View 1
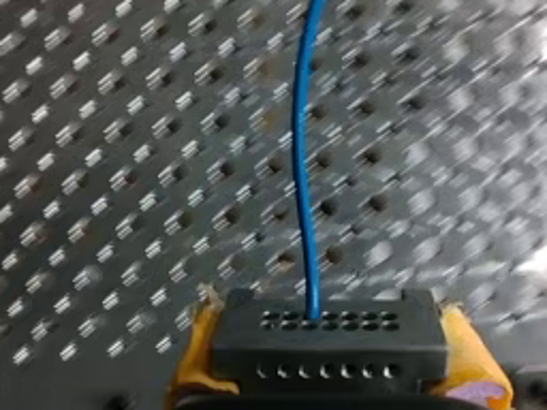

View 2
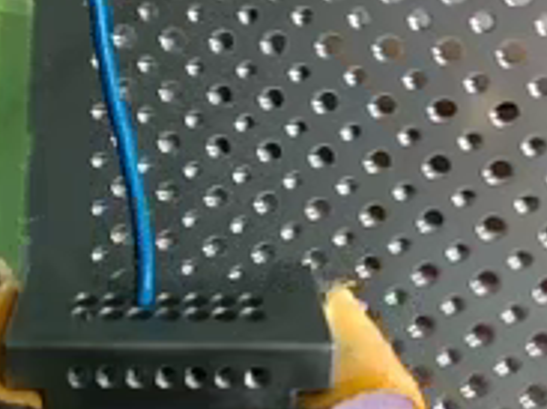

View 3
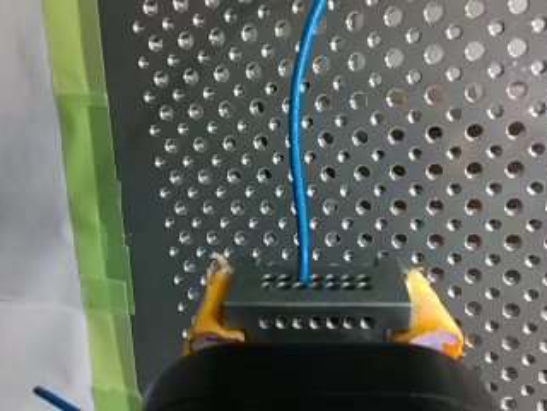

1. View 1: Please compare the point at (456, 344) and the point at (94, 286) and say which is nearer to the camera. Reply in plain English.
It's the point at (456, 344).
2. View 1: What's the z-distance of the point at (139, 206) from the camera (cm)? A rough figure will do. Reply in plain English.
Looks like 27 cm.
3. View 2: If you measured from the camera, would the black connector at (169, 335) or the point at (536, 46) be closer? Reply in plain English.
The black connector at (169, 335), it seems.
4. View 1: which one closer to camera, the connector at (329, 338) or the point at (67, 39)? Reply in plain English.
The connector at (329, 338).
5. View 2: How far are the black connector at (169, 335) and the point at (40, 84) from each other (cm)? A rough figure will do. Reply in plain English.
~27 cm
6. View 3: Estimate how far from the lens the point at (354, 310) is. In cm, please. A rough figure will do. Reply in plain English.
Around 10 cm.
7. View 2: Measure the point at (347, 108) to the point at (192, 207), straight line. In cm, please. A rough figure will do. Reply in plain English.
Roughly 7 cm.
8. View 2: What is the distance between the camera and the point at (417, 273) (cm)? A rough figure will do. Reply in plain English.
Somewhere near 34 cm.
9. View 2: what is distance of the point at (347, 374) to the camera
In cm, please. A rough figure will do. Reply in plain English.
About 12 cm.
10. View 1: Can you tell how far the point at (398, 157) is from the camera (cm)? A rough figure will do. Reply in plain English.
I'd say 26 cm.
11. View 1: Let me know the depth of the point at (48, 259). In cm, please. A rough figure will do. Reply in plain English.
Roughly 27 cm.
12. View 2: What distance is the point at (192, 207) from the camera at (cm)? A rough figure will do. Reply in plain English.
About 35 cm.
